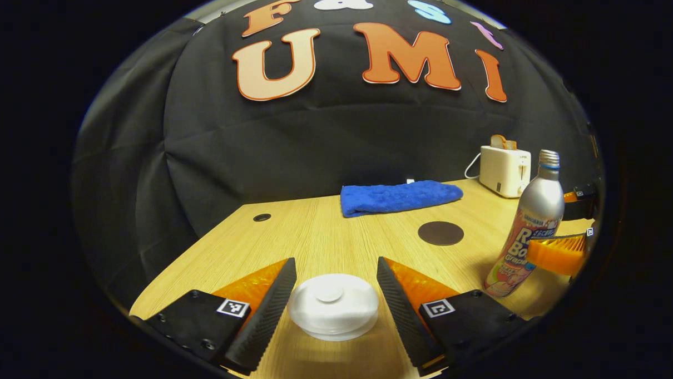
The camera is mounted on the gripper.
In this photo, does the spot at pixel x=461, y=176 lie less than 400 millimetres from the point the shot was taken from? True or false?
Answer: false
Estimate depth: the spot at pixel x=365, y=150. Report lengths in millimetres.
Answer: Roughly 548 millimetres from the viewpoint.
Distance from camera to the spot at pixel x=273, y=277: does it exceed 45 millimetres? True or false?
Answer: true
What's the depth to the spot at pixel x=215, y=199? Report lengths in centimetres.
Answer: Estimated at 56.6 centimetres.
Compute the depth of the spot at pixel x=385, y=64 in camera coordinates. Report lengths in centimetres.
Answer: The spot at pixel x=385, y=64 sits about 40.5 centimetres away.
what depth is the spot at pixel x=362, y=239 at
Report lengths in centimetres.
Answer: Somewhere near 33.3 centimetres.
